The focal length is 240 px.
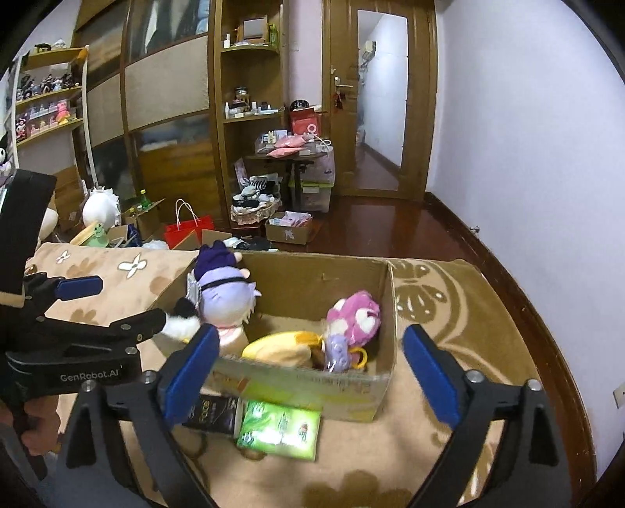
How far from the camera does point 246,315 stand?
0.860 feet

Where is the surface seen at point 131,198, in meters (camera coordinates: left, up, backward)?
(1.380, 0.469, -1.425)

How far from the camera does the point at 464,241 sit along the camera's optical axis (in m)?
1.386

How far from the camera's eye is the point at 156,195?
139.5 cm

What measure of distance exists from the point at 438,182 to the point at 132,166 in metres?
2.333

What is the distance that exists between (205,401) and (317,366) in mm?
132

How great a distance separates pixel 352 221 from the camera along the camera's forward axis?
5.321 feet

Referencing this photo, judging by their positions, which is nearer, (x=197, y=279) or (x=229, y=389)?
(x=229, y=389)

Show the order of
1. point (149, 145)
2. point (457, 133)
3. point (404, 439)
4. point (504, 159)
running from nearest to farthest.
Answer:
1. point (404, 439)
2. point (504, 159)
3. point (149, 145)
4. point (457, 133)

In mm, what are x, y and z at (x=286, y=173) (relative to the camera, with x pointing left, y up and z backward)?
(168, 579, -1543)

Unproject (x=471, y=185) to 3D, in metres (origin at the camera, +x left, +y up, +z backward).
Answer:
(-1.058, 0.492, -1.283)

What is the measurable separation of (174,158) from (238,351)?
59.45 inches

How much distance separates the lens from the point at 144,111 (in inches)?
39.60

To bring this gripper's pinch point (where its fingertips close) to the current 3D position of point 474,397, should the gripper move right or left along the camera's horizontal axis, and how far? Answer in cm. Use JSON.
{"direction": "right", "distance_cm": 5.1}

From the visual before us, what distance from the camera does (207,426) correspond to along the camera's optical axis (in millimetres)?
186

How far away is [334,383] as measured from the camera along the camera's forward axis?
0.161m

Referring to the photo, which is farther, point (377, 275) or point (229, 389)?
point (377, 275)

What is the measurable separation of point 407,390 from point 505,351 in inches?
7.88

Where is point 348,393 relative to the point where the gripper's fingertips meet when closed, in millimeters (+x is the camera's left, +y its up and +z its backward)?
(-28, -70, -40)

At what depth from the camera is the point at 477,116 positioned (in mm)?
1059

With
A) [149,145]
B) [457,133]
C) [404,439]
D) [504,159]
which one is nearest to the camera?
[404,439]

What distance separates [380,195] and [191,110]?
1.618 m

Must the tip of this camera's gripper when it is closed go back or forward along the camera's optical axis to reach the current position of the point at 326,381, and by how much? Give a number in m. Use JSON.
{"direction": "forward", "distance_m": 0.032}

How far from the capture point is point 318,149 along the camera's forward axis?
1.217m

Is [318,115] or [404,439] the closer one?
[404,439]

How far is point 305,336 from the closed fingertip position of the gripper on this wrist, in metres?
0.082

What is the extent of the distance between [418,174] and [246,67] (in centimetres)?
158.0
